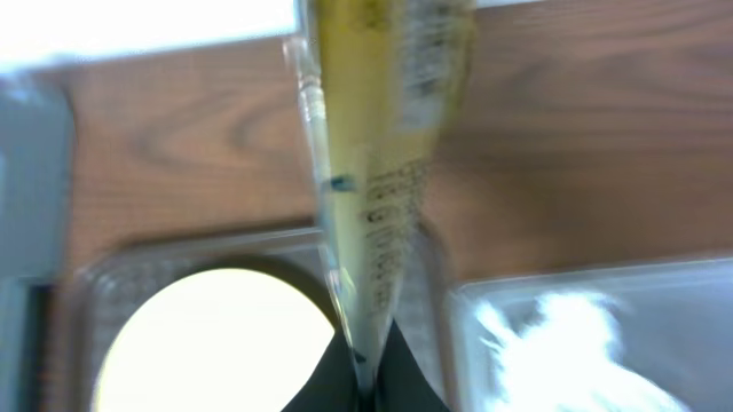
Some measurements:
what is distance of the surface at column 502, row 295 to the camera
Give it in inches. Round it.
11 in.

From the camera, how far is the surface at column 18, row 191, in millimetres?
290 mm.

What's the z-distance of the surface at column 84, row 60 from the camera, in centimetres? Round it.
35 cm.

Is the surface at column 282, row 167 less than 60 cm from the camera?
Yep.

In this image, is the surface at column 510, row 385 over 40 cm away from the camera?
Nope.

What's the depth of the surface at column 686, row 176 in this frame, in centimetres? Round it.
29 cm.

